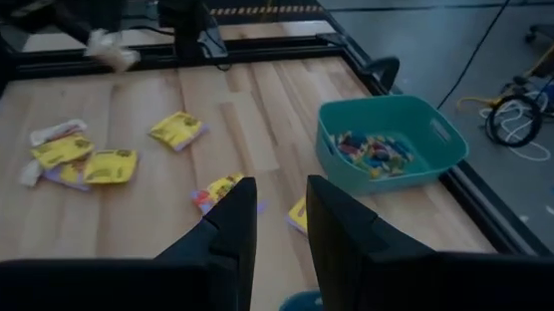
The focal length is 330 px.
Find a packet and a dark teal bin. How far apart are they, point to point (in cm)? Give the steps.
Packet: pixel (178, 128), depth: about 55.5 cm
Dark teal bin: pixel (398, 117), depth: about 56.8 cm
Gap across the image: about 38.3 cm
Depth gap = 56.8 - 55.5 = 1.3 cm
Distance = sqrt(gap across the image^2 + depth gap^2) = sqrt(38.3^2 + 1.3^2) = 38.3 cm
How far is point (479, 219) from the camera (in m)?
0.464
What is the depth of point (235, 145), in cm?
55.1
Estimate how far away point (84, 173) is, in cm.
46.9
